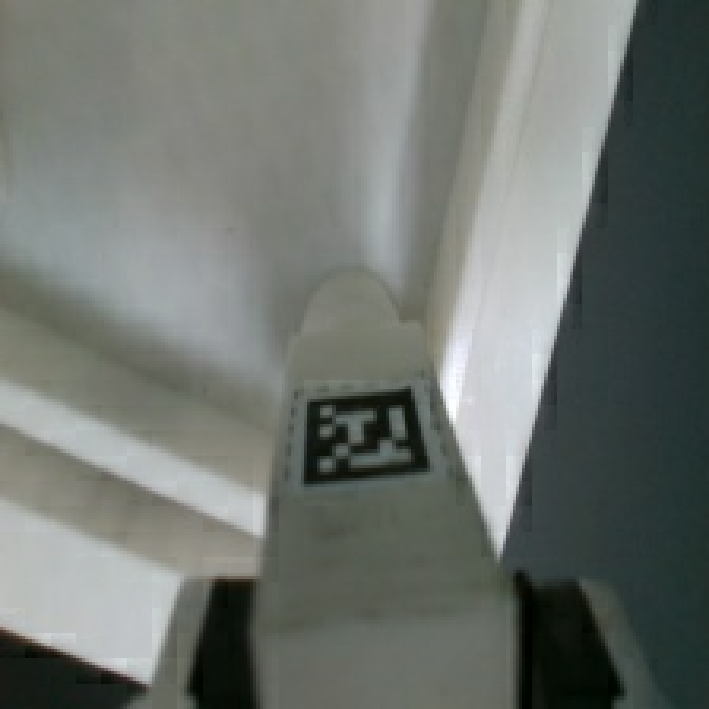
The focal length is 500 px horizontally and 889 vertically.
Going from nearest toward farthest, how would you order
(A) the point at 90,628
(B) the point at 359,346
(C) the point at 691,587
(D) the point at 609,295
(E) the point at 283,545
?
(E) the point at 283,545 < (B) the point at 359,346 < (A) the point at 90,628 < (D) the point at 609,295 < (C) the point at 691,587

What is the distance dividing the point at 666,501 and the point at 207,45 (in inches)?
6.77

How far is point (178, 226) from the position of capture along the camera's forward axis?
14.4 centimetres

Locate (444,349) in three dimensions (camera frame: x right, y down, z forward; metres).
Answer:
(0.022, 0.000, 0.130)

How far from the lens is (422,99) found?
146 millimetres

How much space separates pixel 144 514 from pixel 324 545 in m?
0.090

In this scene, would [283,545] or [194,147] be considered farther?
[194,147]

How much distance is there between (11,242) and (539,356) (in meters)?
0.146

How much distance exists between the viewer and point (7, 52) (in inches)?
5.24

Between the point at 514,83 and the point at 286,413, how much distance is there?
0.072 m

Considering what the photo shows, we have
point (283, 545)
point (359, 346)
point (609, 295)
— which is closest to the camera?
point (283, 545)

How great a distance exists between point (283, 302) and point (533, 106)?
7.5cm

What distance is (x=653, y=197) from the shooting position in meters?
0.157

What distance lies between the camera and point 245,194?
14.5 cm

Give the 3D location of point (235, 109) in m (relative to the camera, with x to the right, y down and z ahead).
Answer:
(-0.035, -0.038, 0.141)

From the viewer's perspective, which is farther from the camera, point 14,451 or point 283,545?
point 14,451

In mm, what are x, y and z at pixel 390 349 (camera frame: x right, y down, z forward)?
(7, 0, 107)

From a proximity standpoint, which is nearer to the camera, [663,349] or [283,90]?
[283,90]

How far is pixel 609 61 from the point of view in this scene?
0.397 feet

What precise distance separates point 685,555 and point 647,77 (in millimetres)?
97

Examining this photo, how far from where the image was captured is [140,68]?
5.40 inches

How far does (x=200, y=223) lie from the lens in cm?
14.4

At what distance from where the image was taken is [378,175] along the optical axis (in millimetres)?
147
